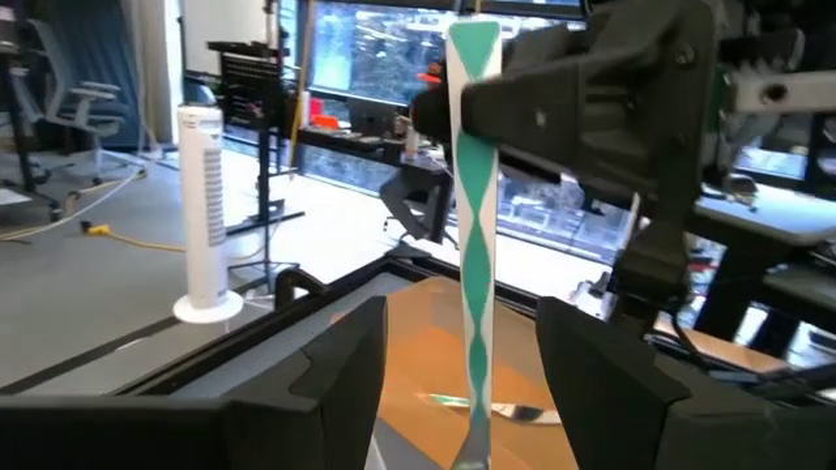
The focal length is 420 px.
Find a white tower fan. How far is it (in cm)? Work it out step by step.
Pixel: (210, 304)
Endpoints: (208, 106), (208, 323)
Size in the image = 323 - 106 = 217 px
Physical size: about 95.3 cm
Depth = focal length * physical size / size in the image = 420 * 95.3 / 217 = 184.5 cm
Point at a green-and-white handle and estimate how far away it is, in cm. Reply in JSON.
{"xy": [474, 39], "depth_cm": 10.6}
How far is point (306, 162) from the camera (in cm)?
377.6
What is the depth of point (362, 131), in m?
2.437
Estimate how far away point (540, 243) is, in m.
3.358
